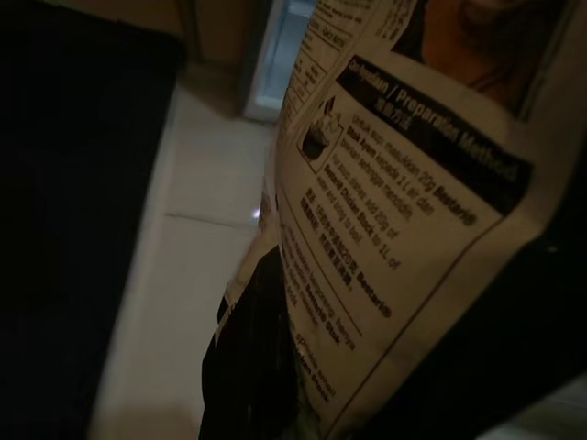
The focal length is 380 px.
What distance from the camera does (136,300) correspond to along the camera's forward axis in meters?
0.493

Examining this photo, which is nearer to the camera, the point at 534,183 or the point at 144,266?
the point at 534,183

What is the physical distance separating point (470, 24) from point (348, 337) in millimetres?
70

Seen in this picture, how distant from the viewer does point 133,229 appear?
51.3cm

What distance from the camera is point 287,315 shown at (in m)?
0.072

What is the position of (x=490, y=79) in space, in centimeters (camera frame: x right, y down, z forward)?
(3.8, -2.7, 7.3)

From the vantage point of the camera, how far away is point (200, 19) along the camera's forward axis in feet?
2.013

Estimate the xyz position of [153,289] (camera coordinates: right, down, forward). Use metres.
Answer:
(-0.195, 0.096, 0.502)

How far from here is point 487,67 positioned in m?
0.074

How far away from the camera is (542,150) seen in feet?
0.198

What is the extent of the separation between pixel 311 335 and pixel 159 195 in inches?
20.52

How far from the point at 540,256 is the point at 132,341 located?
513 millimetres

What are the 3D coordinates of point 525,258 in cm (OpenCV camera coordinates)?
(3.6, 0.6, 5.8)

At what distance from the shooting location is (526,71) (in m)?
0.066

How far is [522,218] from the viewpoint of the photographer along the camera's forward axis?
61 millimetres

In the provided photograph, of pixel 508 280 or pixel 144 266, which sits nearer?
pixel 508 280

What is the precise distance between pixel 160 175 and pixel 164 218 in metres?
0.068

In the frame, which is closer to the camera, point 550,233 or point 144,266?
point 550,233

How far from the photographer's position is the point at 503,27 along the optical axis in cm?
7.3

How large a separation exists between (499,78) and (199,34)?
66.7cm
